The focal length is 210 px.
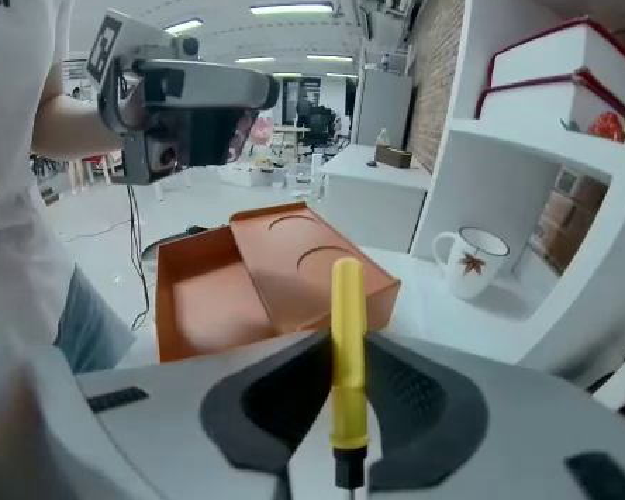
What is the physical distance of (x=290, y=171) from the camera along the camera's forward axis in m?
2.693

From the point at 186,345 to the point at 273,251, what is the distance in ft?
0.522

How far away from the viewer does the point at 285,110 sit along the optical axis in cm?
398.3

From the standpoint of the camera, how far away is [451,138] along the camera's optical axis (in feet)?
0.777

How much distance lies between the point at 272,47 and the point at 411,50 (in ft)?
10.103

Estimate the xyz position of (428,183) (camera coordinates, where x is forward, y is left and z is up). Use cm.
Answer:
(92.6, -57.6, 33.0)

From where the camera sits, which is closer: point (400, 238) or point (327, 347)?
point (327, 347)

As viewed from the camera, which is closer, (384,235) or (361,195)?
(361,195)

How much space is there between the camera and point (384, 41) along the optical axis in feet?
8.102

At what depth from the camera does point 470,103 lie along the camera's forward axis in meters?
0.200

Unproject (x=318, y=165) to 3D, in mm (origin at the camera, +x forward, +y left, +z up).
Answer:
(2609, -60, 1085)

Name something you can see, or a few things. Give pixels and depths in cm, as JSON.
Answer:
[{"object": "screwdriver", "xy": [346, 350], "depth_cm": 10.8}, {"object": "box", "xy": [201, 292], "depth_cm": 30.3}]

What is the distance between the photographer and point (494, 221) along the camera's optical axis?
0.282 metres

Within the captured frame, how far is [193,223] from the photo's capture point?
195.7 centimetres

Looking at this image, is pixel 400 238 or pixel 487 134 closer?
pixel 487 134

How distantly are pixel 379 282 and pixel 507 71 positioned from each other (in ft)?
0.982

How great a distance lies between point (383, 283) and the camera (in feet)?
0.751

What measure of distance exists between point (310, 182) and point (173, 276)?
2400 millimetres
